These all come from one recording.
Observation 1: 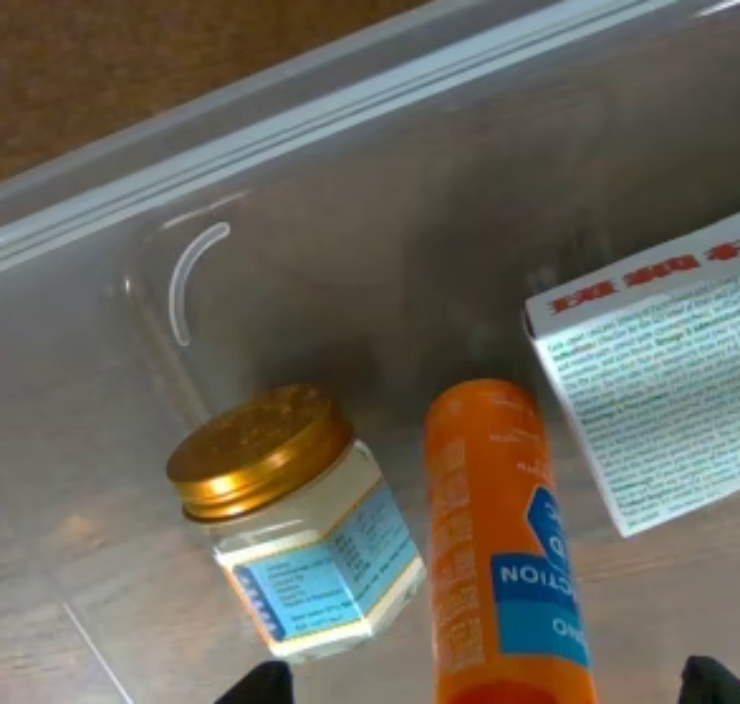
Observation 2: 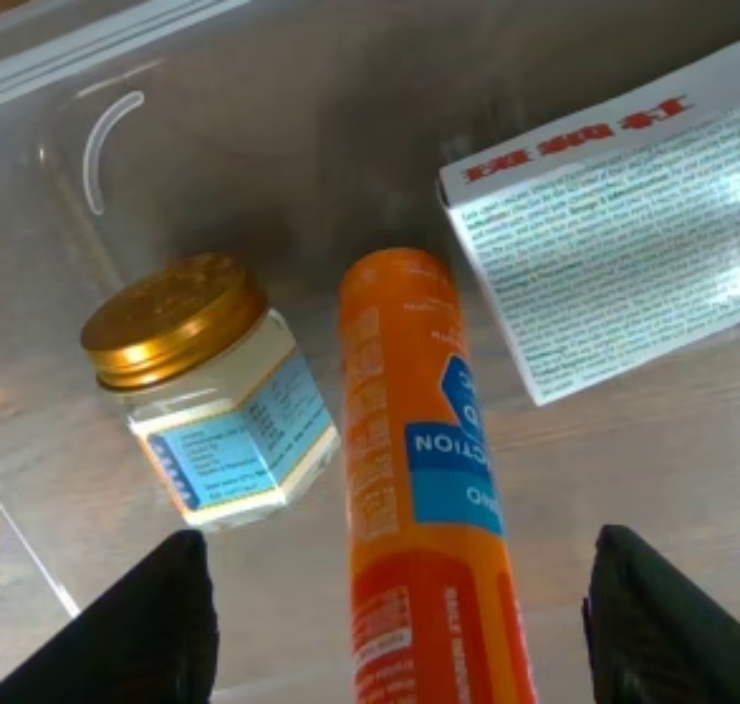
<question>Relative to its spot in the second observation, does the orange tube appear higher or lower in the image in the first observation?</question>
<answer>lower</answer>
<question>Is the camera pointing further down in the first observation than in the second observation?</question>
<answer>no</answer>
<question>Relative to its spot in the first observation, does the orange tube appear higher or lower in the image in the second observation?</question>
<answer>higher</answer>
